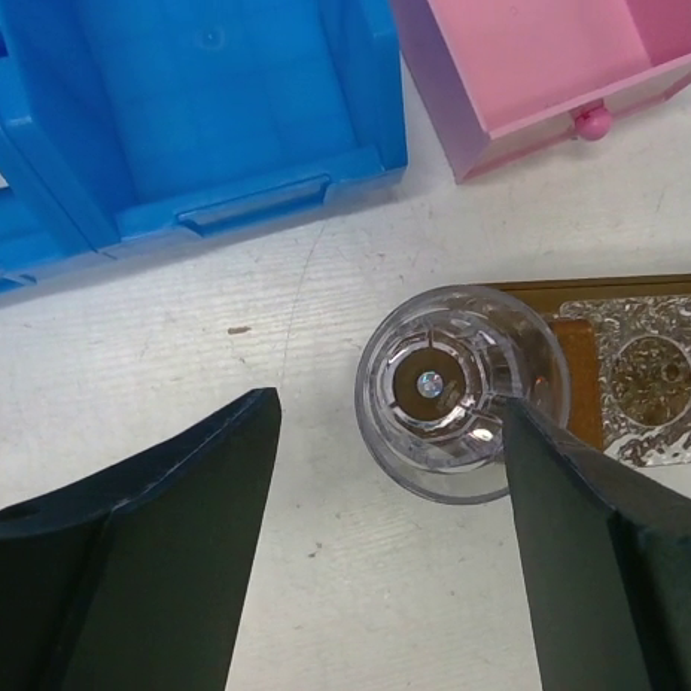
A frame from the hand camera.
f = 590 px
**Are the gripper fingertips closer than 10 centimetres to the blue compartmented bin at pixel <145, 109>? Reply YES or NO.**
NO

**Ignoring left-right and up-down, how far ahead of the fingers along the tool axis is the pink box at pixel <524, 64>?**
26.5 centimetres

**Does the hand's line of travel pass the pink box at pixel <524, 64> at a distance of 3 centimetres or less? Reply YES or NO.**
NO

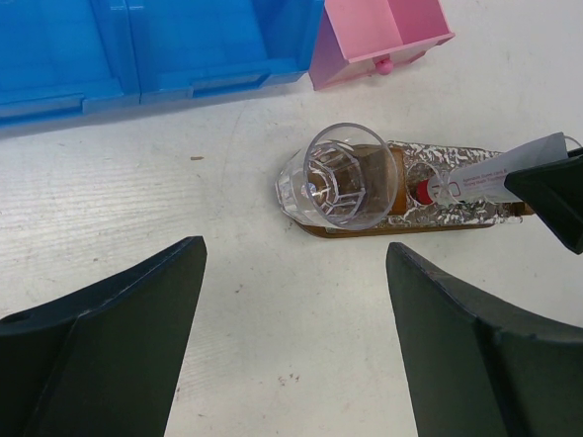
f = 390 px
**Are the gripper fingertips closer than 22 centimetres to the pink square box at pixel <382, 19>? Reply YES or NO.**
NO

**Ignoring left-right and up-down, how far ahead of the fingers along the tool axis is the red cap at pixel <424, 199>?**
14.9 centimetres

